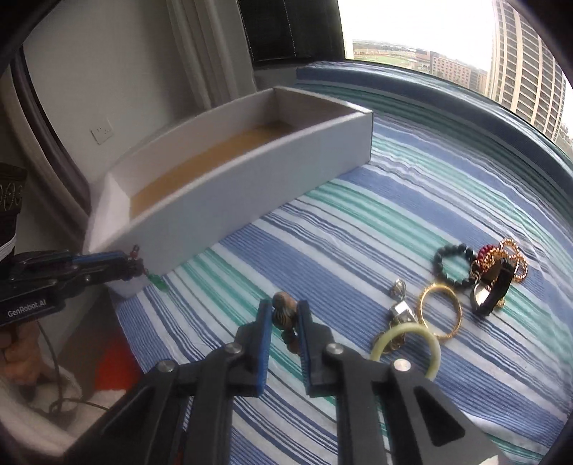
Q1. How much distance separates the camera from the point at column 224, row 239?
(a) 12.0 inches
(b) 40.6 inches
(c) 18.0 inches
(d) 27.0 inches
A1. a

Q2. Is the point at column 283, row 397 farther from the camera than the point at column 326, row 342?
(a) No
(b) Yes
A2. b

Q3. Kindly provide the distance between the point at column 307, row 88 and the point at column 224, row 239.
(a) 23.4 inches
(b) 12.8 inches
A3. a

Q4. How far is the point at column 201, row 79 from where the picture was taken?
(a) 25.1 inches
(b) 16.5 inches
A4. a

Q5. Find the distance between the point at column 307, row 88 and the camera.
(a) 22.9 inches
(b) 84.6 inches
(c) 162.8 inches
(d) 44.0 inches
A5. a

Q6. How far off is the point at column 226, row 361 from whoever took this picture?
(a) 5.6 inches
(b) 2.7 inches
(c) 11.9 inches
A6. b

